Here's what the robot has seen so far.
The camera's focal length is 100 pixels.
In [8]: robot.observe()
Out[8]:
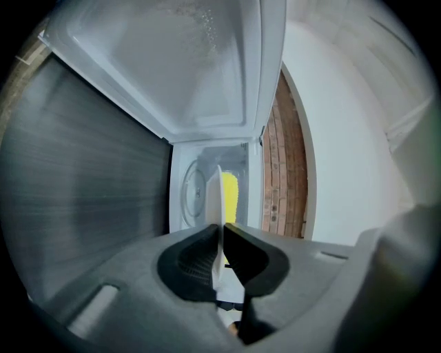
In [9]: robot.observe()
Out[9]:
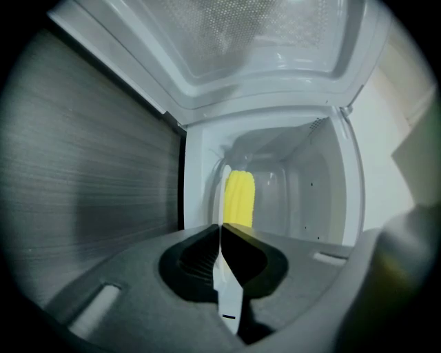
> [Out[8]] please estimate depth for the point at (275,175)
~0.669 metres.
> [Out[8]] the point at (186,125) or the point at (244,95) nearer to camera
The point at (244,95).
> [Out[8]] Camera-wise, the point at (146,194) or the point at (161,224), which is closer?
The point at (146,194).
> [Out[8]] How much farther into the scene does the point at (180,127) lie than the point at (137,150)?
~0.032 metres.
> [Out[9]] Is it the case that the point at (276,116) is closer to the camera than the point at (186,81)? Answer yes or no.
No.
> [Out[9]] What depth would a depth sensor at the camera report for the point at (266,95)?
~0.095 metres.
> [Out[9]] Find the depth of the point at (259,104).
~0.108 metres.
